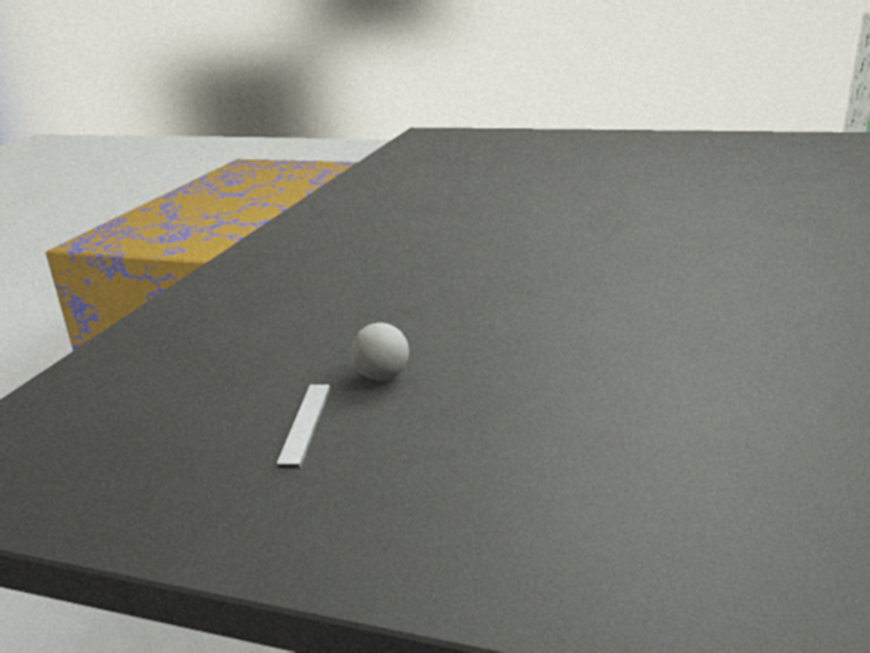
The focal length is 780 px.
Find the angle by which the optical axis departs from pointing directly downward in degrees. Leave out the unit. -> 64
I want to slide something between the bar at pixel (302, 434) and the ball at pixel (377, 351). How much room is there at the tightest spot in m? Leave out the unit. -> 0.02
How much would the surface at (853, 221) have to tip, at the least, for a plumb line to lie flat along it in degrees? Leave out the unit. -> 90
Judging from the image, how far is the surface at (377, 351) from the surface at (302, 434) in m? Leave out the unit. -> 0.08
